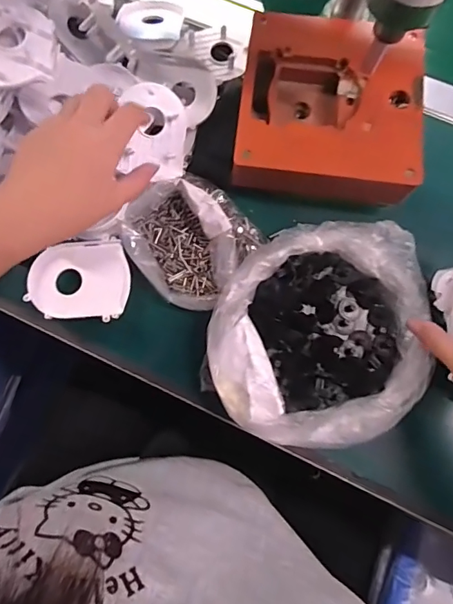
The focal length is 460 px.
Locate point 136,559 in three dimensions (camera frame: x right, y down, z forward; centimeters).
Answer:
(-5.1, 14.3, 27.3)

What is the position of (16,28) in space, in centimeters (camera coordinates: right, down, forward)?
(-16.8, -22.0, 33.9)

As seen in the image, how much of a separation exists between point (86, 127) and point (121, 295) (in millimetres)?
149

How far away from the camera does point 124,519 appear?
11.35 inches

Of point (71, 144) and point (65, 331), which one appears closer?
point (71, 144)

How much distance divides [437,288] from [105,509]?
0.956ft

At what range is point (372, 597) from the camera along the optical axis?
0.524 metres

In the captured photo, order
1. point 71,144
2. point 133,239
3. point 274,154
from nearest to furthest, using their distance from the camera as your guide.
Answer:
point 71,144 < point 274,154 < point 133,239

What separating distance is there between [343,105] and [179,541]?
35.2 cm

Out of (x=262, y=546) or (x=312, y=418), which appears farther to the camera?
(x=312, y=418)

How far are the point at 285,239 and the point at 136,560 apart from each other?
25.2 cm

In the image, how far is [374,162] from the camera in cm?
36.7

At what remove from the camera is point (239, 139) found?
361mm

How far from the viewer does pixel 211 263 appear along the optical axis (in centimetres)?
40.7

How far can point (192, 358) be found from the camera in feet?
1.359

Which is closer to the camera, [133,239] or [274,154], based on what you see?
[274,154]

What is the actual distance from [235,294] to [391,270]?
13.5cm

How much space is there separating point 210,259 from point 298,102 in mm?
165

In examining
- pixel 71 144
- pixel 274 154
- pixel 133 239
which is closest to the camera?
pixel 71 144

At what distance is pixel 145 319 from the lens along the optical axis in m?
0.408

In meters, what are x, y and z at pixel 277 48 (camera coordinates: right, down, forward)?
(0.044, -0.220, 0.378)

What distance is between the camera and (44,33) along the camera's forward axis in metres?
0.332

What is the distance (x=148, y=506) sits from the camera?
1.011 feet
